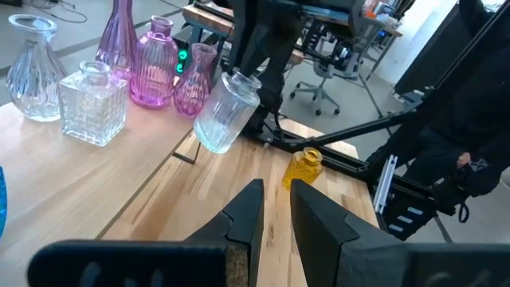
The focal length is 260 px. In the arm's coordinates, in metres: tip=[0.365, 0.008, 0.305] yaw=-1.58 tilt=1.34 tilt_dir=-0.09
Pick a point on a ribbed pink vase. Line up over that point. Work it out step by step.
Ribbed pink vase: at (192, 94)
Where the gripper would land: below the picture
Error right in the picture: about -0.079 m
Error up in the picture: about 0.289 m
Picture right, in the arm's axes = (cos(yaw), sin(yaw)) = (cos(-1.58), sin(-1.58)) = (-0.009, -1.000)
Picture up, in the arm's axes = (-sin(yaw), cos(yaw)) = (1.000, -0.009)
Move = error right * picture right + error up * picture up = -0.079 * (-0.009, -1.000) + 0.289 * (1.000, -0.009) = (0.290, 0.076) m
New position = tip + move = (0.365, 0.008) + (0.290, 0.076) = (0.655, 0.084) m
Length of the move = sqrt(0.290^2 + 0.076^2) = 0.300 m
Lined up to begin with (within 0.02 m)? 0.300 >= 0.02, so no
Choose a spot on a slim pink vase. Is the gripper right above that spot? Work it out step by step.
Slim pink vase: at (115, 49)
Where the gripper would land: below the picture
Error right in the picture: about -0.201 m
Error up in the picture: about 0.309 m
Picture right, in the arm's axes = (cos(yaw), sin(yaw)) = (cos(-1.58), sin(-1.58)) = (-0.009, -1.000)
Picture up, in the arm's axes = (-sin(yaw), cos(yaw)) = (1.000, -0.009)
Move = error right * picture right + error up * picture up = -0.201 * (-0.009, -1.000) + 0.309 * (1.000, -0.009) = (0.311, 0.198) m
New position = tip + move = (0.365, 0.008) + (0.311, 0.198) = (0.676, 0.206) m
Length of the move = sqrt(0.311^2 + 0.198^2) = 0.369 m
Lined up (within 0.02 m)? 0.369 >= 0.02, so no
